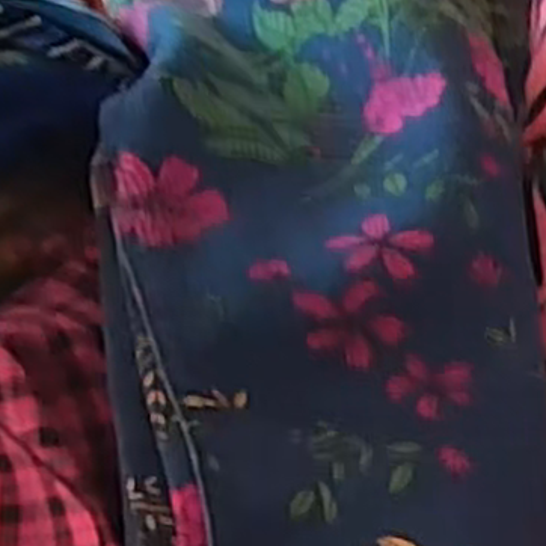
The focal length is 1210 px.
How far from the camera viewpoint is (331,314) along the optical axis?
319 millimetres

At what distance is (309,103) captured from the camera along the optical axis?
0.399 metres

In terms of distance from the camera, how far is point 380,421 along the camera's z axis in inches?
12.24

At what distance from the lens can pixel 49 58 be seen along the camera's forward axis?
15.92 inches

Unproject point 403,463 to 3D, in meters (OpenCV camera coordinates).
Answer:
(0.033, 0.048, 0.302)

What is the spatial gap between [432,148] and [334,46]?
6.6 centimetres

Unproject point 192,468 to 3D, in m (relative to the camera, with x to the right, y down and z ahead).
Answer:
(-0.019, 0.046, 0.287)

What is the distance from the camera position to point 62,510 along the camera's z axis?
1.066 ft

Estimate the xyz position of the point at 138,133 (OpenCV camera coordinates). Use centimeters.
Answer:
(-3.7, -3.9, 35.3)

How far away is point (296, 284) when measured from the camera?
32.1cm

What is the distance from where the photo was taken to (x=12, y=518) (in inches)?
12.88

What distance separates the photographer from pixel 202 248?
32.9 cm

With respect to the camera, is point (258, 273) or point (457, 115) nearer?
point (258, 273)

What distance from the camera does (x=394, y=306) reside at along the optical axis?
1.062 ft

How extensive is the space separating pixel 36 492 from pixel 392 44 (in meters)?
0.179

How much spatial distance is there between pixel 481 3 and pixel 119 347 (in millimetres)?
197

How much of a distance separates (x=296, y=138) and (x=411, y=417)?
0.358 feet

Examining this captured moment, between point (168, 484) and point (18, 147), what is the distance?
162 millimetres

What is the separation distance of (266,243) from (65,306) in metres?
0.066
